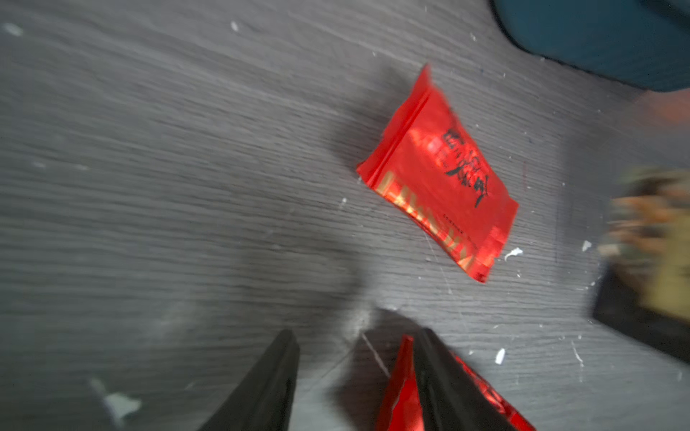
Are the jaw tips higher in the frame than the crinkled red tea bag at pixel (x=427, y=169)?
no

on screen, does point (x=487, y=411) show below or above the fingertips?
below

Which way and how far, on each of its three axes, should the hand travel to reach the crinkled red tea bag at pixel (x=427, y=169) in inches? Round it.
right by 1 inch, up by 2 inches, forward by 1 inch

